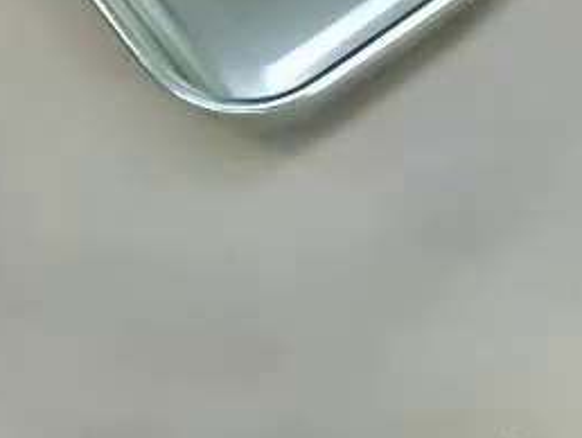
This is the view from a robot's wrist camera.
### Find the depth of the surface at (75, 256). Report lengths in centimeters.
Roughly 24.1 centimeters from the viewpoint.

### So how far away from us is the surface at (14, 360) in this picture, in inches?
9.4 inches or so.

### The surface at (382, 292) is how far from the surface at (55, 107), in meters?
I get 0.115 meters.

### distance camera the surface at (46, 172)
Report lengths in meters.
The camera is 0.245 meters from the surface at (46, 172).

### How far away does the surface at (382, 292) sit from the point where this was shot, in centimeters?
Close to 23.4 centimeters.

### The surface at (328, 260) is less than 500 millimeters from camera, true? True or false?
true

